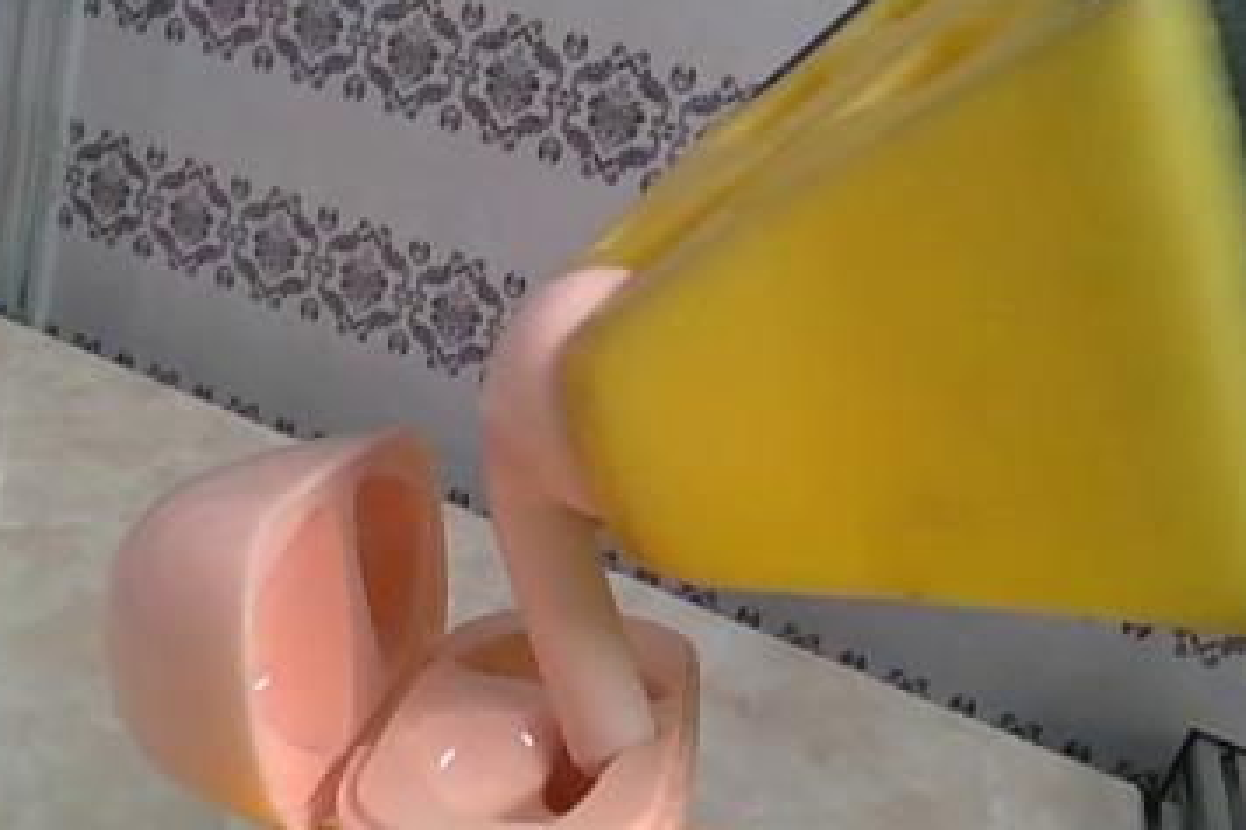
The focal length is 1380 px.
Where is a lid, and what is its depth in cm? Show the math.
Position in the image: (281, 586)
Endpoints: (278, 450), (278, 824)
Apparent size = 824 - 450 = 374 px
Real size ≈ 2.3 cm
Depth = focal length · real size / apparent size = 1380 · 2.3 / 374 = 8.5 cm
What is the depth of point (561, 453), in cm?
8.1
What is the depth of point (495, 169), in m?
0.745
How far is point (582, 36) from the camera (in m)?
0.705
